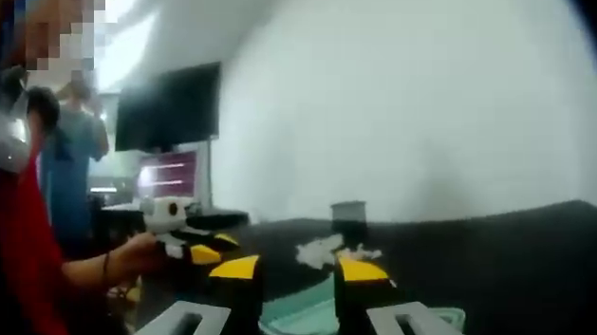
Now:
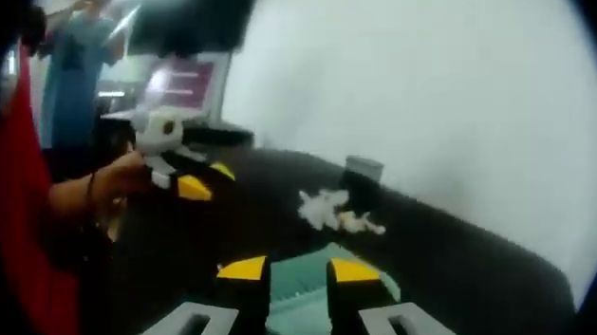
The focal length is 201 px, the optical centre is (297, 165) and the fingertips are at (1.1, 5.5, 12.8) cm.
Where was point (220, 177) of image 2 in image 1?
[226, 244]
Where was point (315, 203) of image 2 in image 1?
[311, 249]
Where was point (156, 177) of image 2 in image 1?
[169, 250]
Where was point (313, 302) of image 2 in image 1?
[320, 311]
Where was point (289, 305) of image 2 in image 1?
[297, 317]
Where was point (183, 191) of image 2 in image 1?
[197, 257]
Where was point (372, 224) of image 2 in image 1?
[368, 251]
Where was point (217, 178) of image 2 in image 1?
[223, 246]
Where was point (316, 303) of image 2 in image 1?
[323, 311]
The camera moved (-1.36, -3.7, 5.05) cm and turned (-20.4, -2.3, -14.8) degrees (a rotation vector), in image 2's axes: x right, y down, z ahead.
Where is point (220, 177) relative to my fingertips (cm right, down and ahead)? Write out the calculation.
Match in image 1: (226, 244)
Lens distortion: too large to triangulate
Estimated depth ≈ 27.5 cm
Right of the camera ≈ -11.1 cm
Down from the camera ≈ 1.8 cm
From the fingertips = (right, down, depth) − fingertips = (-11.1, 1.8, 27.5) − (1.1, 5.5, 12.8) = (-12.2, -3.7, 14.7) cm
Between the fingers? no
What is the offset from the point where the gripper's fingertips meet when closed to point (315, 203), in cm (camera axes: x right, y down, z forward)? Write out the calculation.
Match in image 1: (311, 249)
Lens distortion: too large to triangulate
Estimated depth ≈ 31.3 cm
Right of the camera = (x − centre x) × depth ÷ focal length = (315 − 297) × 31.3 ÷ 201 = 2.8 cm
Down from the camera = (y − centre y) × depth ÷ focal length = (203 − 165) × 31.3 ÷ 201 = 5.9 cm
From the fingertips = (right, down, depth) − fingertips = (2.8, 5.9, 31.3) − (1.1, 5.5, 12.8) = (1.7, 0.4, 18.5) cm
Between the fingers? no
